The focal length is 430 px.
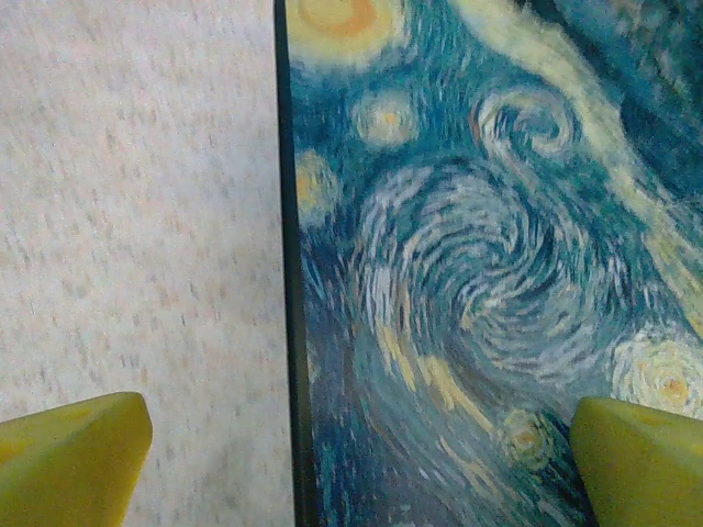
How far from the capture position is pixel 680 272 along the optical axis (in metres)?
0.111

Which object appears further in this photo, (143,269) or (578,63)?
(143,269)

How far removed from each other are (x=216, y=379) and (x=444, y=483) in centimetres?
11.5

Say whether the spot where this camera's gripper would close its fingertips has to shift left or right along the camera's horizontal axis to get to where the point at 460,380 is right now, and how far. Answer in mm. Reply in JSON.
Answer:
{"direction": "right", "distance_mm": 23}

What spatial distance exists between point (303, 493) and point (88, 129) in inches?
8.80

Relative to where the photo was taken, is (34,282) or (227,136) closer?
(34,282)

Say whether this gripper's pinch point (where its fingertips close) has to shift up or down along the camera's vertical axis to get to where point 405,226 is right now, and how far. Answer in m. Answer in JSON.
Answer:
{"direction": "up", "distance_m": 0.044}

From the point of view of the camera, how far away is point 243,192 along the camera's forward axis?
0.700 ft

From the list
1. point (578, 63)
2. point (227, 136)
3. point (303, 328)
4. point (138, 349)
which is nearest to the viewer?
point (303, 328)

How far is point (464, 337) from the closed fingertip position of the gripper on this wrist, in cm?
3.1

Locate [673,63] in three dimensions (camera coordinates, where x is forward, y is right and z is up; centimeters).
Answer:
(14.6, 11.1, 6.9)

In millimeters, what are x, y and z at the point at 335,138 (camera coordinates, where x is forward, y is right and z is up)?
(120, -4, 35)

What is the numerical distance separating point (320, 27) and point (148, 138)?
0.130 meters

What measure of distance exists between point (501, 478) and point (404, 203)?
0.221ft

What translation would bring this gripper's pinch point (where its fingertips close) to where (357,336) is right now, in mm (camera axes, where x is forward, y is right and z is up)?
(5, 0, 17)

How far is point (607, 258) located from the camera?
11.1cm

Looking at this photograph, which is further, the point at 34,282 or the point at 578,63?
the point at 34,282

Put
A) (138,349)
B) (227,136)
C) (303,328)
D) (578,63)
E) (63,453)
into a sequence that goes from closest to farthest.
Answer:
(63,453)
(303,328)
(578,63)
(138,349)
(227,136)

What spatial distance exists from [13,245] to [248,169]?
0.369 ft

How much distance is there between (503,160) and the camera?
0.122m

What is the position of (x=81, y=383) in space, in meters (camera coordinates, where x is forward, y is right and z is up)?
(0.171, -0.109, -0.049)

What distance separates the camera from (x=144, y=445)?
0.305ft

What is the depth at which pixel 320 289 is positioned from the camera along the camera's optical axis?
10.2 cm

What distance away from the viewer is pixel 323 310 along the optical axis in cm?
10.0

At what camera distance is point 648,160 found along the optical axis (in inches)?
4.98

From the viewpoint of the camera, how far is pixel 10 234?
0.643ft

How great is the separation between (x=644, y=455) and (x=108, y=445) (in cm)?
9.5
